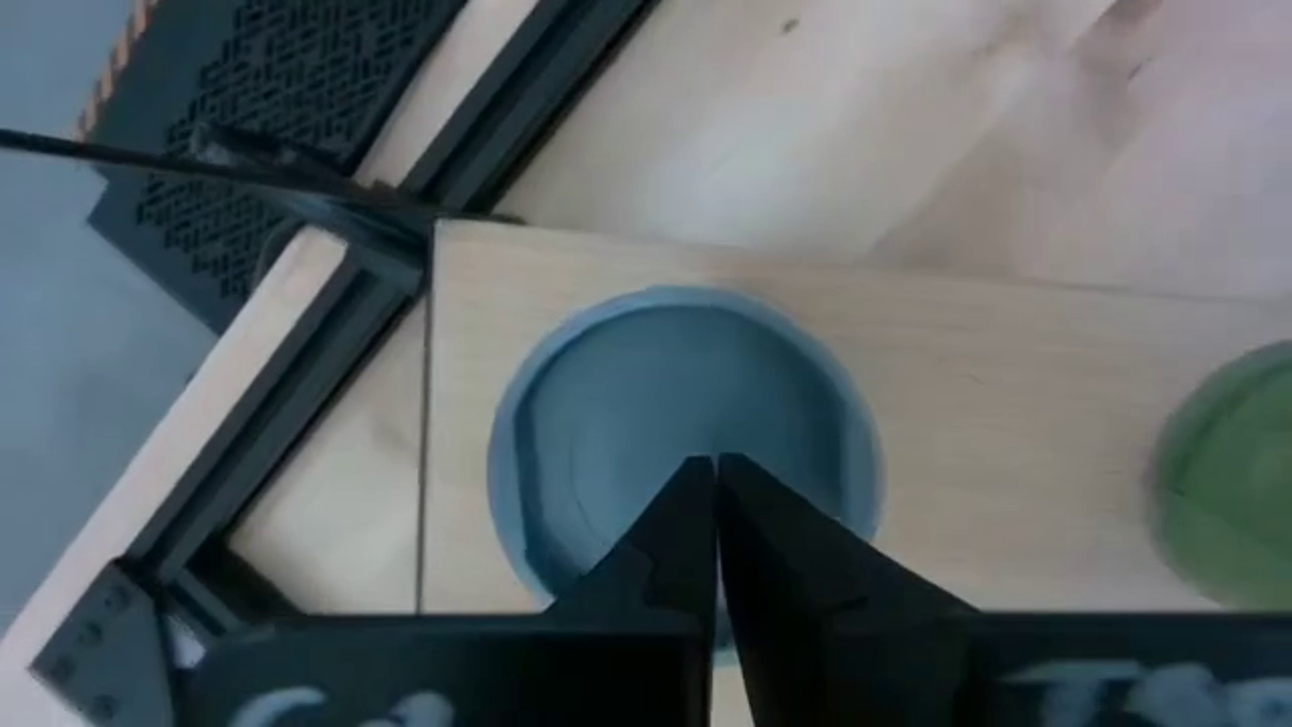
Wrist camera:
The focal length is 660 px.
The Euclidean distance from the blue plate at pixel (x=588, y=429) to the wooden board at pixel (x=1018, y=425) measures 10.2 centimetres.
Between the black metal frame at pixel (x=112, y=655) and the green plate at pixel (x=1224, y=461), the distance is 33.5 centimetres.
